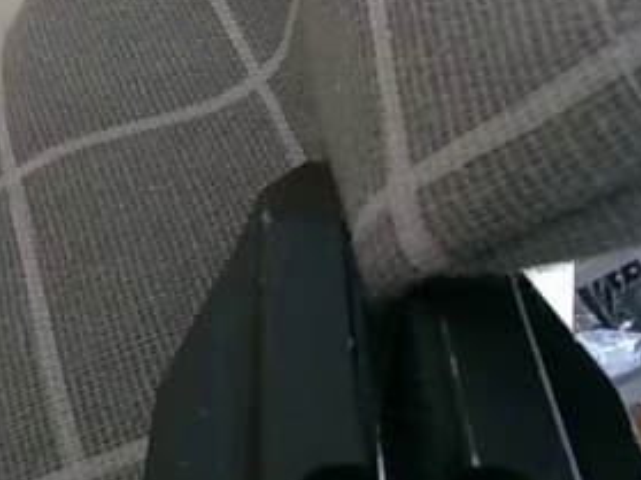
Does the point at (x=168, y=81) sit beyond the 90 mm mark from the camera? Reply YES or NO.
YES
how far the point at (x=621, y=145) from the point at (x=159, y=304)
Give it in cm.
About 5.3 cm, straight-line.
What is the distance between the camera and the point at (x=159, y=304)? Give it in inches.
3.9 in or so.
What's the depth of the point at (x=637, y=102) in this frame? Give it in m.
Approximately 0.066 m.
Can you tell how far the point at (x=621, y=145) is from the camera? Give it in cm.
Depth: 6.6 cm.
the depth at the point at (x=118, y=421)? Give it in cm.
It's roughly 9.0 cm from the lens.
